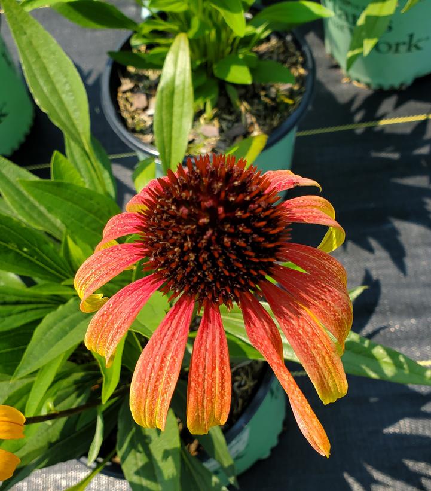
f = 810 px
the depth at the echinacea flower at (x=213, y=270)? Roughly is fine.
Approximately 10 inches.

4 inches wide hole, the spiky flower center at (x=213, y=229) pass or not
Yes.

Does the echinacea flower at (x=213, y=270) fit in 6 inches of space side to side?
Yes.

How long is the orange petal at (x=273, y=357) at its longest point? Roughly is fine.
Approximately 2 inches.

